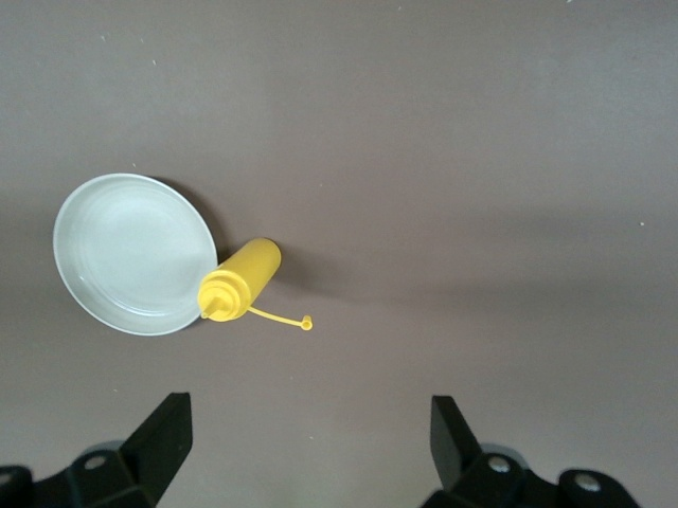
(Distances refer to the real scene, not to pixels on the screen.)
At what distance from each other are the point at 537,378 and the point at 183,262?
460 mm

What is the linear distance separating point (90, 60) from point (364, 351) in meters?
0.457

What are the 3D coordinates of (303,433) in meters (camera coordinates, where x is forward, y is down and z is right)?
(0.560, 0.244, -0.052)

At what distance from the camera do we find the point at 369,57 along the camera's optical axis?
1.387 feet

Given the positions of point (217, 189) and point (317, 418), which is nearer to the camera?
point (217, 189)

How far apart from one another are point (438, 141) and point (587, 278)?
0.237 meters

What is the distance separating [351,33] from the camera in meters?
0.417

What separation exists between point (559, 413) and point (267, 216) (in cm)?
44.5

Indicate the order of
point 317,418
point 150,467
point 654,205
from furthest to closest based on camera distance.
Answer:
point 317,418 > point 654,205 > point 150,467

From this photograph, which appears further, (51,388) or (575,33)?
(51,388)

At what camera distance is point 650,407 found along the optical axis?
0.511 meters

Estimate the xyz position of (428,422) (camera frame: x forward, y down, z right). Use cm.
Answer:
(54.0, 22.1, 11.5)

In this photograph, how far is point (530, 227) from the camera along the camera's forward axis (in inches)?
18.08

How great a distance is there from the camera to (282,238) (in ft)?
1.584

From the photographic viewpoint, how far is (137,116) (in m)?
0.456

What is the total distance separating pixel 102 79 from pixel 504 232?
0.479 metres

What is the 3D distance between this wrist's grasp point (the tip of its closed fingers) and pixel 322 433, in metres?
0.434

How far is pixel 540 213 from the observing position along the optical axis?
17.89 inches

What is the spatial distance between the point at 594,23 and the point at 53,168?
60.9 cm

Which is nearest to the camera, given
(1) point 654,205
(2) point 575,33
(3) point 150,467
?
(3) point 150,467

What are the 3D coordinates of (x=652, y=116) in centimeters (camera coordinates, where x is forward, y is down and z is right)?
(41.9, -14.3, 32.1)

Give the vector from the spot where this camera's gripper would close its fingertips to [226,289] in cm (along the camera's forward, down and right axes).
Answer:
(17.8, -3.2, -8.6)

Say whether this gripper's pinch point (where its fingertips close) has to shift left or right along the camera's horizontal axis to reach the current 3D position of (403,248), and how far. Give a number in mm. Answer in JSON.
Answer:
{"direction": "right", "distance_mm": 82}

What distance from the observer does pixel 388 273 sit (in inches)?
19.06

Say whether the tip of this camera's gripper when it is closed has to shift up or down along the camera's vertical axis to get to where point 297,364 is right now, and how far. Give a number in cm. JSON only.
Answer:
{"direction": "down", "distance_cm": 8.1}

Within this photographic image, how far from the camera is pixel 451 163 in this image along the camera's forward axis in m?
0.446

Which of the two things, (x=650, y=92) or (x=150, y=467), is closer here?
(x=150, y=467)
